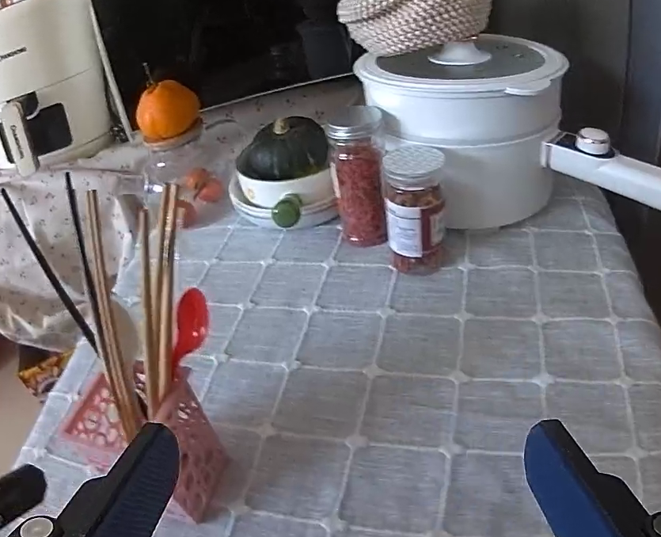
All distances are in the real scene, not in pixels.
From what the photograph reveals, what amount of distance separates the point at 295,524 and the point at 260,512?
0.093ft

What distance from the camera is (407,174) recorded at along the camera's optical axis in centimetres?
42.1

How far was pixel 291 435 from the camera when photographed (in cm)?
36.5

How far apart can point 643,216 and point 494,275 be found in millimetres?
267

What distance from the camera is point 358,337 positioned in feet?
1.427

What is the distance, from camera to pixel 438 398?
36.8 centimetres

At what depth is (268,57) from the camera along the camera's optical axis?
2.099 feet

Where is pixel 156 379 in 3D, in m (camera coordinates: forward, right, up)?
(0.286, -0.109, -0.068)

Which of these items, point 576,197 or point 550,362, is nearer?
point 550,362

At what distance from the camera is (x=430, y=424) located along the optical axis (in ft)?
1.151

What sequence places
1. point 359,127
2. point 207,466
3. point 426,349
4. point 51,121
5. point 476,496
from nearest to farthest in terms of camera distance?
point 476,496 → point 207,466 → point 426,349 → point 359,127 → point 51,121

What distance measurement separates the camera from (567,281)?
0.438 m

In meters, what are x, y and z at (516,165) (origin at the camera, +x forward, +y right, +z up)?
(0.460, 0.186, 0.106)

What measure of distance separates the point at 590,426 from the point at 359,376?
193 millimetres

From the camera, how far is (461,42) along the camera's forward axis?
1.530 ft

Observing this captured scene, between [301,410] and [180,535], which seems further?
[301,410]

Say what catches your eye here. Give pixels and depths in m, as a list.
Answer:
- cloth-covered table (430, 372): 0.391 m

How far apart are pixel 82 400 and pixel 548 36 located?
726 mm
